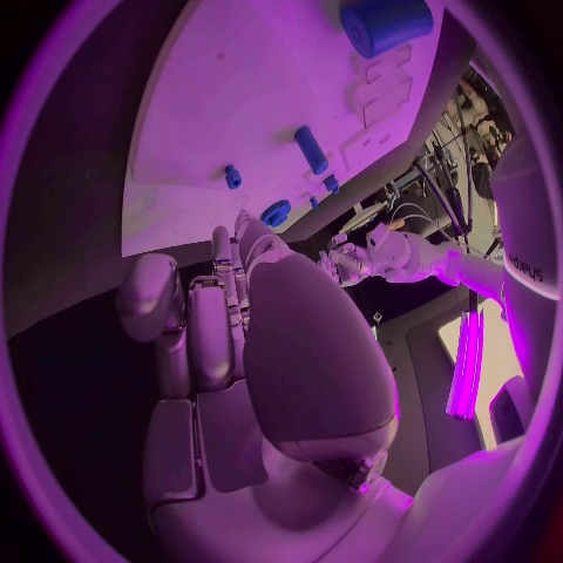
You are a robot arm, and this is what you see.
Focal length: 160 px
Could you estimate how far point 181,236 is from the camera? Answer in a sentence. Answer: Seen from the camera, point 181,236 lies at a depth of 0.195 m.
Has point 348,157 got more than 0.09 m of space between it and the camera? Answer yes or no. Answer: Yes
Determine the distance from point 275,148 to point 215,160. Answer in a sentence. Answer: Taking depth into account, point 275,148 and point 215,160 are 0.065 m apart.
